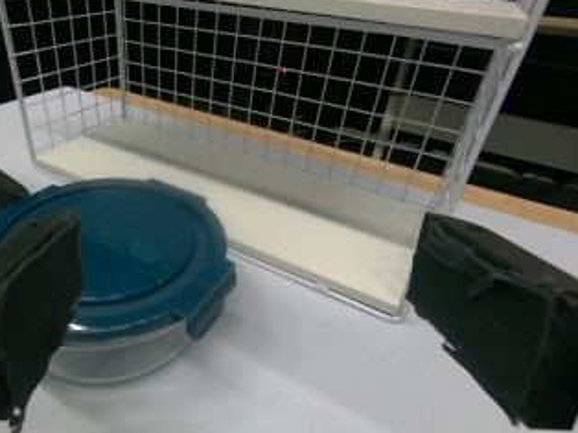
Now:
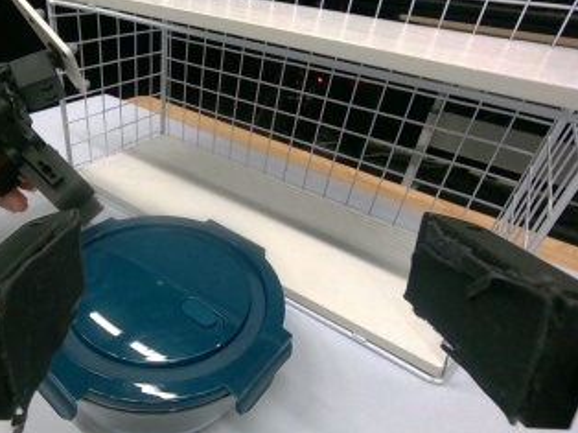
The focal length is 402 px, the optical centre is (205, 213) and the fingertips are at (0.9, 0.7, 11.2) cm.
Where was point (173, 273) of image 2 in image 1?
[118, 224]
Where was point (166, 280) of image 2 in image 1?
[111, 231]
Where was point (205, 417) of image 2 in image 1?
[160, 349]
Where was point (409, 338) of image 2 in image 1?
[369, 283]
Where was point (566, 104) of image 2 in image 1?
[502, 32]
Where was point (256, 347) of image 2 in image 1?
[201, 277]
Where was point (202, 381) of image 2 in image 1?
[151, 309]
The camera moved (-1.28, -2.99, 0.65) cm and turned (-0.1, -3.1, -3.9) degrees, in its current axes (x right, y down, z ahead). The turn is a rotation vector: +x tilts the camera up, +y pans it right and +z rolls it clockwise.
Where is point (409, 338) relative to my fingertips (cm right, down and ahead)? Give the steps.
Same point in image 1: (369, 283)
Lens distortion: small
Corrected for the turn = (369, 283) rotated by (0.1, 3.1, 3.9) degrees = (390, 296)
Disparity in y = 296 - 338 = -42 px
Pixels from centre = 296 - 213 = 83 px
Depth = (focal length * move down - pixels from centre * move ahead) / disparity = (402 * (-2.99) - 83 * 0.65) / (-42) = (-1201.98 - 53.95) / (-42) = -1255.93 / (-42) = 29.9 cm
Right of the camera ~ 15.4 cm
Down from the camera ~ 9.3 cm
Offset = (right, down, depth) - fingertips = (15.4, 9.3, 29.9) - (0.9, 0.7, 11.2) = (14.5, 8.6, 18.7) cm
Would the fingertips close on that exact spot? no
